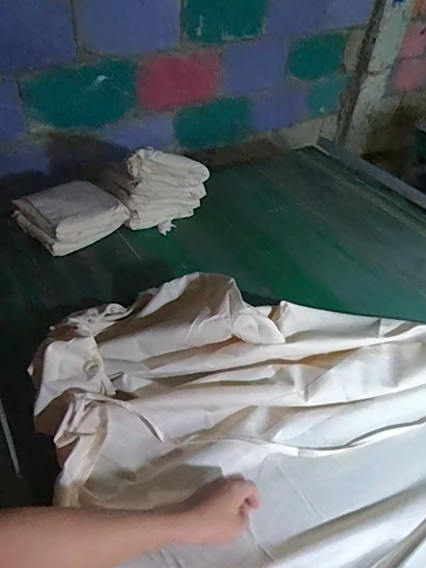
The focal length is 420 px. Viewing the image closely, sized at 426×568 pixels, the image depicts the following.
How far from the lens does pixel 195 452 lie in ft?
2.146

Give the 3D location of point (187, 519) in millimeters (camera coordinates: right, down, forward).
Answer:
(-31, 279, 500)

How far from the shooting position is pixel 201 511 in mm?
511

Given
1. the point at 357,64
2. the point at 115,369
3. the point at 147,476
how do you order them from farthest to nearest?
the point at 357,64 → the point at 115,369 → the point at 147,476

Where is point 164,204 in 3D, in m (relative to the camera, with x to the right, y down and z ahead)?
(-0.127, -0.205, 1.085)

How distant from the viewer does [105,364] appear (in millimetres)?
739

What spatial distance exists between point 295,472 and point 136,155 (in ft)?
2.488

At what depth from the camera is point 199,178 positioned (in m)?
1.026

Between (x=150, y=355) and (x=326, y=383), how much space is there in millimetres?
316

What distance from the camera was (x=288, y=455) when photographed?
2.205 ft

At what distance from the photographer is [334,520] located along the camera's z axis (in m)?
0.615

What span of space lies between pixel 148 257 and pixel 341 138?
6.609 ft

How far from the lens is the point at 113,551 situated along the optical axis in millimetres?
457

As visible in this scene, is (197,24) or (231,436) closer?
(231,436)

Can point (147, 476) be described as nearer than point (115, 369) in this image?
Yes

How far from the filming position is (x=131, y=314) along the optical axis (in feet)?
2.714

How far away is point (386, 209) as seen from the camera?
4.319 ft

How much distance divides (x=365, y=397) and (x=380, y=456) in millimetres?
99

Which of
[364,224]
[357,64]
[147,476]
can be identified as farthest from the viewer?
[357,64]

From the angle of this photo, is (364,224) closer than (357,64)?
Yes

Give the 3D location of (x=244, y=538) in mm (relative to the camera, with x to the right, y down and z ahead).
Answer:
(44, 359, 594)

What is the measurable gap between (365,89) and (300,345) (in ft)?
7.636

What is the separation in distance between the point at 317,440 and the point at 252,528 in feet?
0.566
